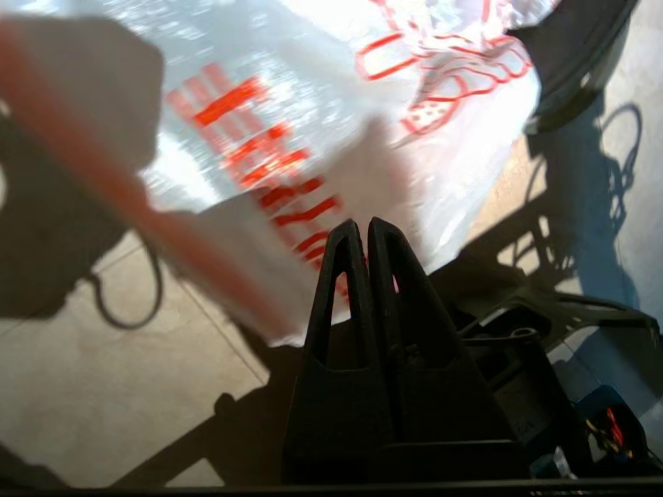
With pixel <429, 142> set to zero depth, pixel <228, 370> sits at 13.5 inches.
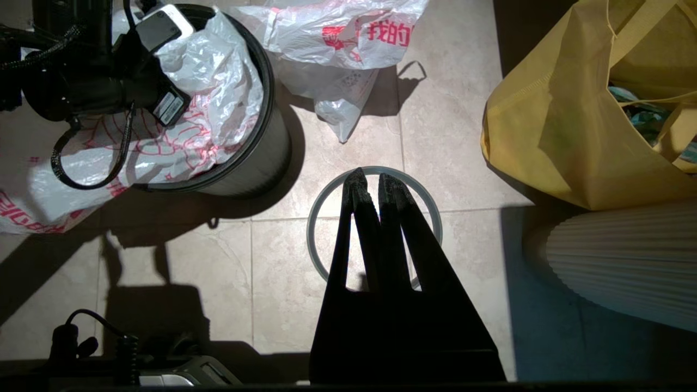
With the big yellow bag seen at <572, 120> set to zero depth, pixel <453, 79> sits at 8.0 inches.
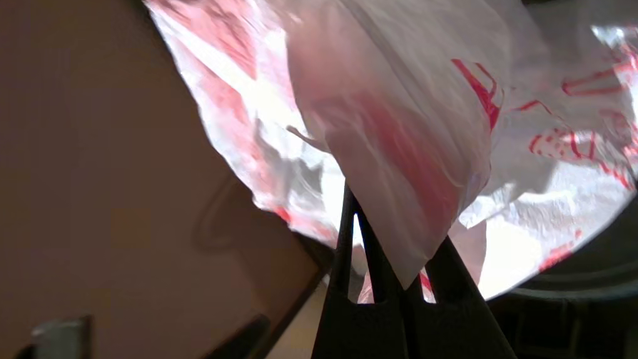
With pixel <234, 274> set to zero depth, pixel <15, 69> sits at -6.7 inches.
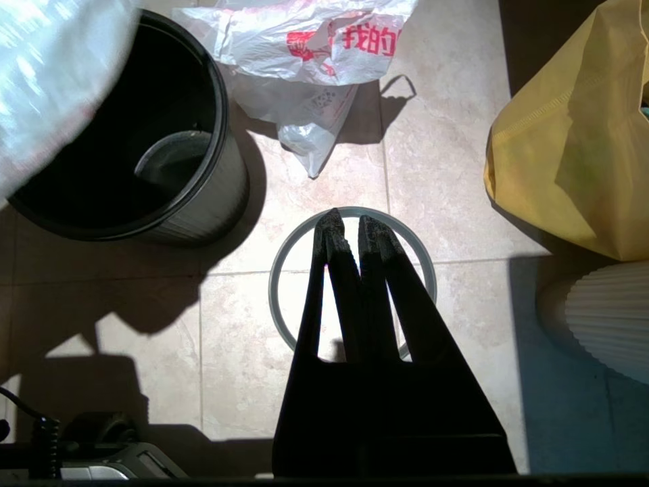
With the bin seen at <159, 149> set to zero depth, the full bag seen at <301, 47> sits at -10.1 inches.
